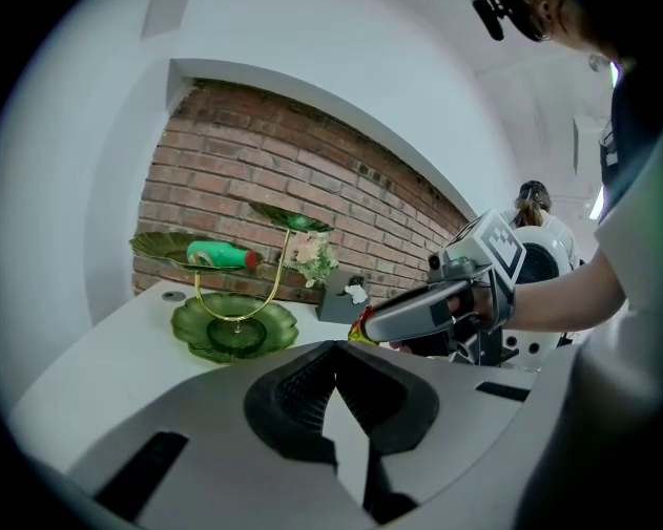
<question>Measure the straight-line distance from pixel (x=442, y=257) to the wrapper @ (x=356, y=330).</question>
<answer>Roughly 5.2 inches.</answer>
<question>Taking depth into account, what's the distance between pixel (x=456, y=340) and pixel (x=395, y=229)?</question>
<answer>Roughly 24.5 inches.</answer>
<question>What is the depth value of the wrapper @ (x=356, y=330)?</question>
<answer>Roughly 5.6 inches.</answer>
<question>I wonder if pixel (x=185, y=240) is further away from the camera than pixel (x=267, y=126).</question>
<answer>Nope.</answer>
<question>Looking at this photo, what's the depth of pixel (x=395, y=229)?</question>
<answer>Roughly 27.0 inches.</answer>
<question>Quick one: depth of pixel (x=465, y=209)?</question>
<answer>Roughly 29.6 inches.</answer>
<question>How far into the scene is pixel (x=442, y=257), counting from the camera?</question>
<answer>Roughly 6.5 inches.</answer>
